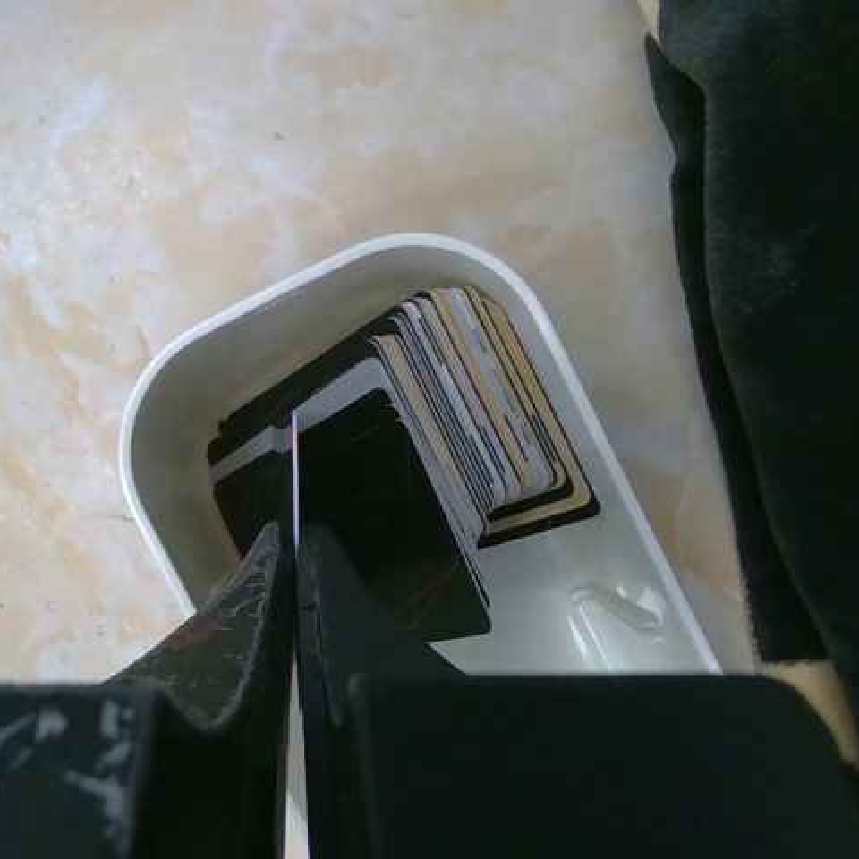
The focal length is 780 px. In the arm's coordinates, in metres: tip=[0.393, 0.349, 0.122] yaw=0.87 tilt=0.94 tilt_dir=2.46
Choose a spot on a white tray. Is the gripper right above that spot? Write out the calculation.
White tray: at (587, 600)
Spot straight below the gripper: (311, 520)
Gap right in the image: about 0.089 m
Gap up in the image: about -0.025 m
Image right, in the arm's axes = (cos(yaw), sin(yaw)) = (cos(0.87), sin(0.87)) = (0.645, 0.764)
Image up, in the arm's axes = (-sin(yaw), cos(yaw)) = (-0.764, 0.645)
Move = gap right * image right + gap up * image up = 0.089 * (0.645, 0.764) + (-0.025) * (-0.764, 0.645) = (0.077, 0.052) m
Target = tip + move = (0.393, 0.349) + (0.077, 0.052) = (0.470, 0.401) m
Length of the move = sqrt(0.077^2 + 0.052^2) = 0.093 m
Lined up (within 0.02 m)? 0.093 >= 0.02, so no
